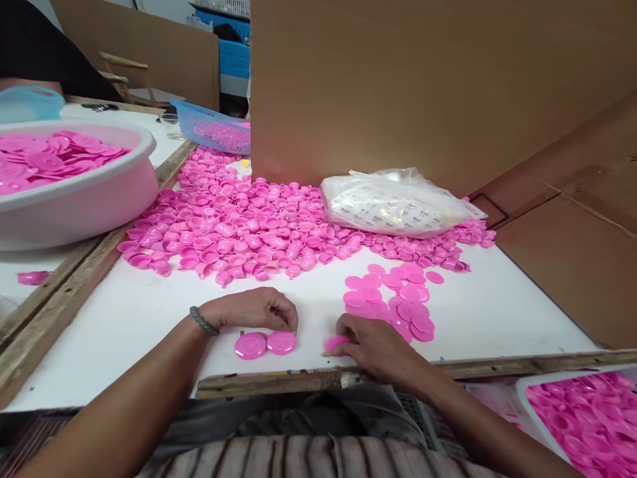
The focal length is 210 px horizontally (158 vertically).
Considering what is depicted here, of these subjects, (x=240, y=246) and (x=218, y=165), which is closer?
(x=240, y=246)

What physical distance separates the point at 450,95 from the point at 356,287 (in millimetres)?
606

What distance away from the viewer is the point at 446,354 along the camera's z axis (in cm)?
35.5

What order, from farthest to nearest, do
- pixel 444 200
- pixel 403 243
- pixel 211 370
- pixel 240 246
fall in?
pixel 403 243 > pixel 444 200 > pixel 240 246 > pixel 211 370

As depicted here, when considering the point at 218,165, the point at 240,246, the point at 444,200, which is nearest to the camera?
the point at 240,246

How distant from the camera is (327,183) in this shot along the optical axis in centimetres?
47.7

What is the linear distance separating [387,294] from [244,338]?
268 mm

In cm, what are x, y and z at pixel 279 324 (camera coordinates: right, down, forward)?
(-5.2, 14.7, 26.3)

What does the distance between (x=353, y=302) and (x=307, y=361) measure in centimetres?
13.8

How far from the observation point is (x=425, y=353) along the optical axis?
0.346 m

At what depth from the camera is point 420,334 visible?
364 mm

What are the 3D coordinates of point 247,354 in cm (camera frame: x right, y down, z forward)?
(-9.3, 19.8, 26.1)

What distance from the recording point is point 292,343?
0.946 feet

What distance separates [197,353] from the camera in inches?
8.62

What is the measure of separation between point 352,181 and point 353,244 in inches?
7.09

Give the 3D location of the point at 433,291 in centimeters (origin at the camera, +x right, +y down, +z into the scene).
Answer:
(23.1, 14.0, 44.4)

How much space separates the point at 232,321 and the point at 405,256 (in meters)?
0.387

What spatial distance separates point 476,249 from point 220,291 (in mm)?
658

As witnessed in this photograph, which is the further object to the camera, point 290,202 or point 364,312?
point 290,202

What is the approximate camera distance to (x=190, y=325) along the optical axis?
21.8cm

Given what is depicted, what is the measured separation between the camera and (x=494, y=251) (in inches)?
24.44

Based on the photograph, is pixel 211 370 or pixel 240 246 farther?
pixel 240 246

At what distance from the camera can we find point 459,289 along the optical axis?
1.548 feet
